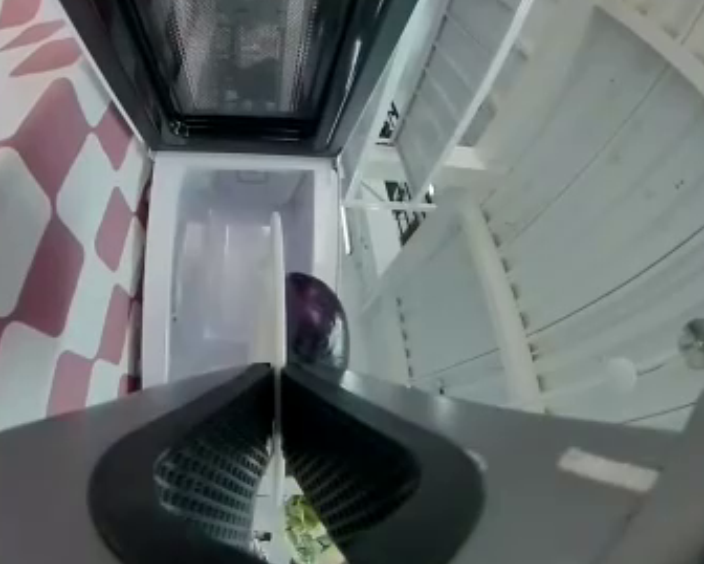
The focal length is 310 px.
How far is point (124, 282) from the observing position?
306 mm

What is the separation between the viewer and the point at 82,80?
0.528ft

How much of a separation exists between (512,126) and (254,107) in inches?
94.51

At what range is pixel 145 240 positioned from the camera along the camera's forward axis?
0.354m

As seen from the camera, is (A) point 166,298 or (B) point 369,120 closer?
(A) point 166,298

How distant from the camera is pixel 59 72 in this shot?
134 mm

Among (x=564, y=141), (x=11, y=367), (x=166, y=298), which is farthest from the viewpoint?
(x=564, y=141)

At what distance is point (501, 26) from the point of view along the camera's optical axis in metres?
1.016

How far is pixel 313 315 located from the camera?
13.6 cm

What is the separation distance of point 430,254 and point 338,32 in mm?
3688

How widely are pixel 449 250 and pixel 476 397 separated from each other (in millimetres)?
1474

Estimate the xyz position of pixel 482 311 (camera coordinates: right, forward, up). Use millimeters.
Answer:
(1189, 2937, -288)

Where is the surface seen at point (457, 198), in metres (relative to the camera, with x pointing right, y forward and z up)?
(1.002, 2.893, 0.745)

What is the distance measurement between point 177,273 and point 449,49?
173.3 centimetres

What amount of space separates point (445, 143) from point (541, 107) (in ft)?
3.508

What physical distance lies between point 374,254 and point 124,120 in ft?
15.167

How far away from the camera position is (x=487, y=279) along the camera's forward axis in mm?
2616

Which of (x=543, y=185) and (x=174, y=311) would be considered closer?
(x=174, y=311)

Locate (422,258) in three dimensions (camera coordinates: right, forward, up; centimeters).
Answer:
(84.0, 385.4, 26.1)

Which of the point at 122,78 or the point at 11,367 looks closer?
the point at 11,367

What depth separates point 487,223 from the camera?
2857 mm

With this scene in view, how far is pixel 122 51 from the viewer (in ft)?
0.526

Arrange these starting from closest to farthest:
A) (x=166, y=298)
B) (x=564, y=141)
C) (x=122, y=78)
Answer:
(x=122, y=78) < (x=166, y=298) < (x=564, y=141)
